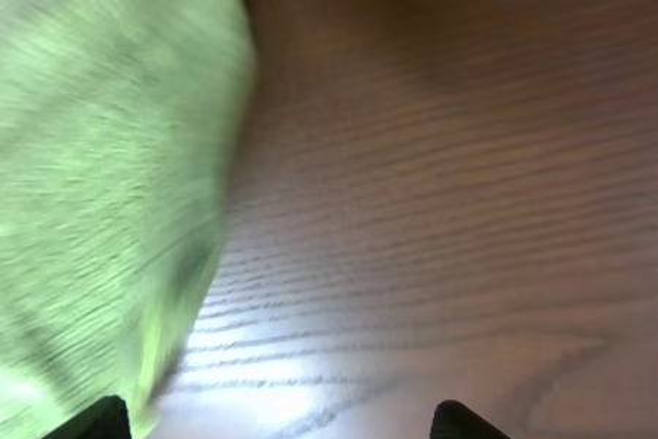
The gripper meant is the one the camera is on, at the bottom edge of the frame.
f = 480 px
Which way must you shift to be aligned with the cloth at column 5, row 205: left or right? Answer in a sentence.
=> Compared with the jaws, the cloth at column 5, row 205 is off to the left.
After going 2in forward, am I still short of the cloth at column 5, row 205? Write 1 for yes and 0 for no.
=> 1
